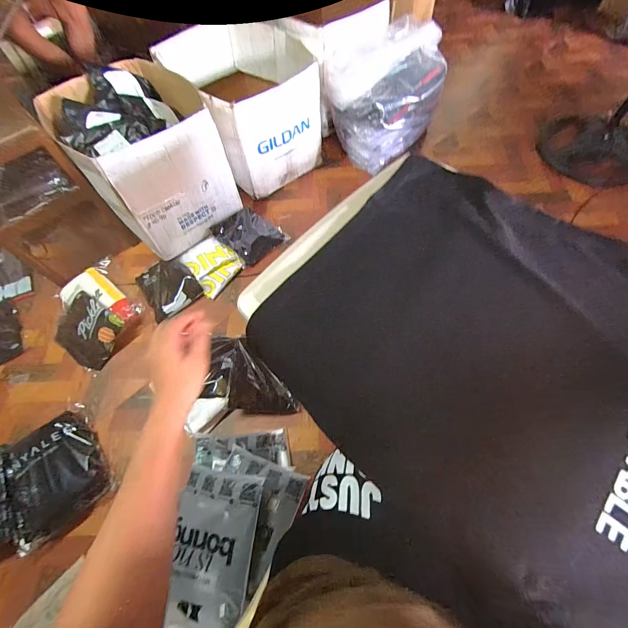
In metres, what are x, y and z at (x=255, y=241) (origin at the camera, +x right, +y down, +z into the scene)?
(-0.250, -0.306, 1.326)

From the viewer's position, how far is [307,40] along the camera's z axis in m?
1.31

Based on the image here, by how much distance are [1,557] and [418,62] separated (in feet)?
7.52

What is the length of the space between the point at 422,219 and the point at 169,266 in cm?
111.0

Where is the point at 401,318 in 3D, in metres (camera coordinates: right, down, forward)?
(0.141, 0.007, 0.506)

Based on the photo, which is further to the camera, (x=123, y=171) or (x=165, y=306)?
(x=165, y=306)

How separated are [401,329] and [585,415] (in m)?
0.25

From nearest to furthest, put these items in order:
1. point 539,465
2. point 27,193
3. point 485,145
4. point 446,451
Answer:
point 539,465 < point 446,451 < point 27,193 < point 485,145

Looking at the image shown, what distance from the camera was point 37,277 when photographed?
4.329ft

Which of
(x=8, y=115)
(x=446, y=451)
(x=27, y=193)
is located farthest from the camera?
(x=27, y=193)

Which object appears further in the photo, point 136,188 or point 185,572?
point 136,188

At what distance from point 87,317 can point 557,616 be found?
1.39 metres

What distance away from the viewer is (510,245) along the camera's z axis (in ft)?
1.58

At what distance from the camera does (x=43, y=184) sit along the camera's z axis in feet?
3.43

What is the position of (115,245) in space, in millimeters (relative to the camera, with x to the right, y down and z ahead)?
(-966, -336, 1523)

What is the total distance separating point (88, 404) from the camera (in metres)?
1.06

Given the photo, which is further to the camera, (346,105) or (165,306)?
(346,105)

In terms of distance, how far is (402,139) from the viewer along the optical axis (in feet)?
5.02

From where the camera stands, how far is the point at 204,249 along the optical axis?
1.32m

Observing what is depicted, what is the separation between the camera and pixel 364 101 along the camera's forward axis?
1.35 meters

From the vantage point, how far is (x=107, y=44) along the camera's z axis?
5.625ft

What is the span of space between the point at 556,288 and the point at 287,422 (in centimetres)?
82.9

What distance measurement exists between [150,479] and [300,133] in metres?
1.41
